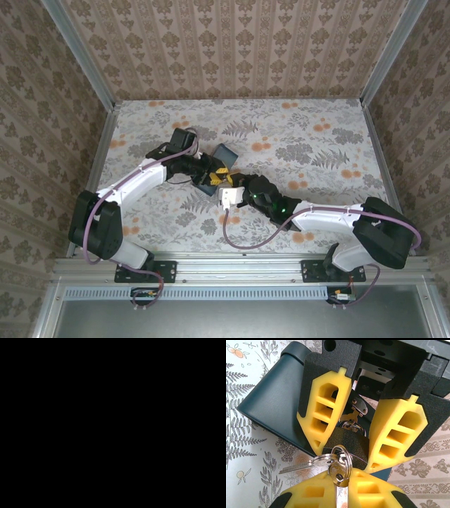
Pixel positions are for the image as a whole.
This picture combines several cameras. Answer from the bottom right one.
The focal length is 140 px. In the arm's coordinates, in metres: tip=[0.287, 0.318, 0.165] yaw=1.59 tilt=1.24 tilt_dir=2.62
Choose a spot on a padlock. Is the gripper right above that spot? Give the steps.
Padlock: pixel (346, 442)
Spot straight below the gripper: (238, 487)
Gap right in the picture ≈ -0.007 m, ignoring height (the point only appears right of the landing spot because of the viewpoint)
Gap up in the picture ≈ 0.019 m
Picture right, in the arm's axes = (cos(yaw), sin(yaw)) = (cos(1.59), sin(1.59)) = (-0.019, 1.000)
Picture up, in the arm's axes = (-sin(yaw), cos(yaw)) = (-1.000, -0.019)
Move = gap right × picture right + gap up × picture up = -0.007 × (-0.019, 1.000) + 0.019 × (-1.000, -0.019) = (-0.019, -0.007) m
New position = tip + move = (0.287, 0.318) + (-0.019, -0.007) = (0.268, 0.311) m
Length of the move = √((-0.019)² + (-0.007)²) = 0.02025 m
Lined up (within 0.02 m)? 0.02025 ≥ 0.02, so no
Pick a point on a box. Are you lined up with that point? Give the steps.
Box: pixel (275, 406)
Spot straight below the gripper: (238, 487)
Gap right in the picture ≈ -0.040 m, ignoring height (the point only appears right of the landing spot because of the viewpoint)
Gap up in the picture ≈ 0.047 m
Picture right, in the arm's axes = (cos(yaw), sin(yaw)) = (cos(1.59), sin(1.59)) = (-0.019, 1.000)
Picture up, in the arm's axes = (-sin(yaw), cos(yaw)) = (-1.000, -0.019)
Move = gap right × picture right + gap up × picture up = -0.040 × (-0.019, 1.000) + 0.047 × (-1.000, -0.019) = (-0.046, -0.041) m
New position = tip + move = (0.287, 0.318) + (-0.046, -0.041) = (0.241, 0.277) m
Length of the move = √((-0.046)² + (-0.041)²) = 0.062 m
Lined up (within 0.02 m)? 0.062 ≥ 0.02, so no
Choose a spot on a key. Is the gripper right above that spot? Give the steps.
Key: pixel (338, 474)
Spot straight below the gripper: (238, 487)
Gap right in the picture ≈ -0.013 m, ignoring height (the point only appears right of the landing spot because of the viewpoint)
Gap up in the picture ≈ -0.002 m
Picture right, in the arm's axes = (cos(yaw), sin(yaw)) = (cos(1.59), sin(1.59)) = (-0.019, 1.000)
Picture up, in the arm's axes = (-sin(yaw), cos(yaw)) = (-1.000, -0.019)
Move = gap right × picture right + gap up × picture up = -0.013 × (-0.019, 1.000) + (-0.002) × (-1.000, -0.019) = (0.002, -0.013) m
New position = tip + move = (0.287, 0.318) + (0.002, -0.013) = (0.289, 0.305) m
Length of the move = √(0.002² + (-0.013)²) = 0.013 m
Lined up (within 0.02 m)? 0.013 < 0.02, so yes
